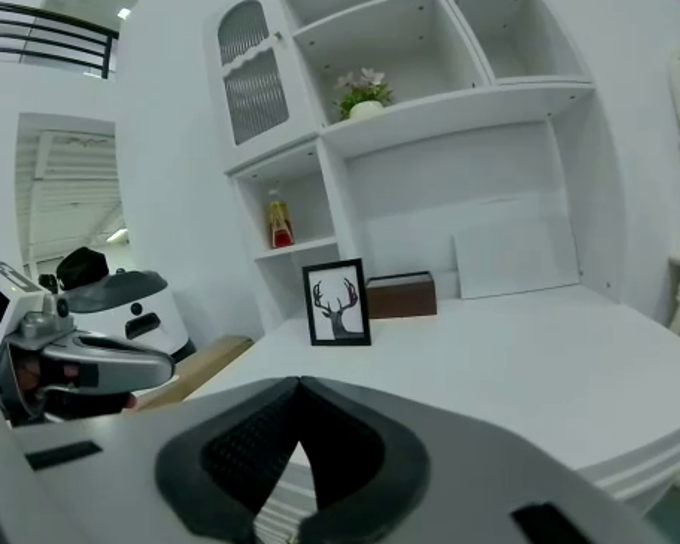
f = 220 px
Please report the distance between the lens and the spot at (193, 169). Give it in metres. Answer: About 0.916 metres from the camera.
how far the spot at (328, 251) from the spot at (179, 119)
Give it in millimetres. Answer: ~1101 millimetres
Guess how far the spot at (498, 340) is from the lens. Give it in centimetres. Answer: Close to 42.2 centimetres.
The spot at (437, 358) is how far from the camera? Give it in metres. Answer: 0.417 metres, roughly.
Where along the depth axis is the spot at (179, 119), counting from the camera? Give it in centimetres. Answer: Roughly 88.1 centimetres.
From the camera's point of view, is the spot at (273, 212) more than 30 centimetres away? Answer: yep
